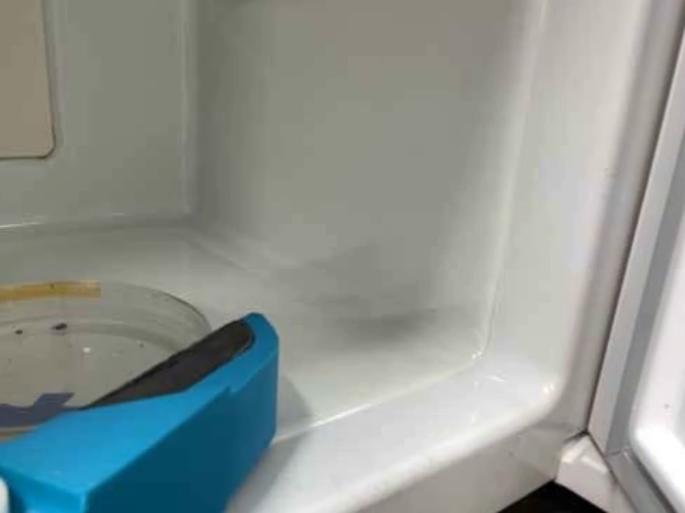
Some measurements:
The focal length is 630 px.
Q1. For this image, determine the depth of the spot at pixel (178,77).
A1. Approximately 36.5 cm.

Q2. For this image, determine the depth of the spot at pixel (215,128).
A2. Approximately 35.4 cm.

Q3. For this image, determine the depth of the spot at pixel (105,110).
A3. Approximately 34.8 cm.

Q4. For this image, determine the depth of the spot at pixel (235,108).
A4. Approximately 33.5 cm.

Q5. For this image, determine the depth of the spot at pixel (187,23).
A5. Approximately 35.6 cm.

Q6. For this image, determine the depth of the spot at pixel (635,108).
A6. Approximately 16.3 cm.

